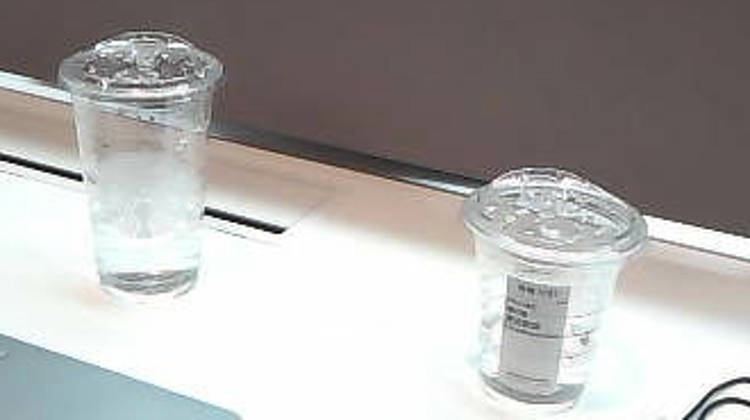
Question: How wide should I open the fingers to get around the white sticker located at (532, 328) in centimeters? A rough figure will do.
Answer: The real-world width of the white sticker located at (532, 328) is close to 3 cm.

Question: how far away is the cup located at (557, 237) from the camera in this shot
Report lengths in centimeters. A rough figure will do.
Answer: The range from the camera to the cup located at (557, 237) is 52 cm.

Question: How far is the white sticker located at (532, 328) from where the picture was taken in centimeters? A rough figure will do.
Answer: From the lens, the white sticker located at (532, 328) is about 53 cm away.

